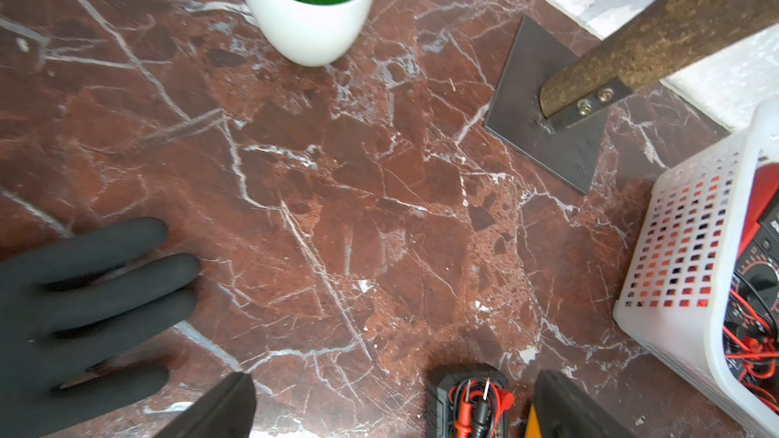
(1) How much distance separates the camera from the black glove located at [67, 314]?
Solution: The black glove located at [67, 314] lies at roughly 16.6 cm from the camera.
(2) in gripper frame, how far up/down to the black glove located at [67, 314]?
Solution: The up/down move of the end effector in its own frame that lines it up with the black glove located at [67, 314] is 3.1 cm down.
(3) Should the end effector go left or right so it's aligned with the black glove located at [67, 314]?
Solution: Measured against the claw, the black glove located at [67, 314] lies left.
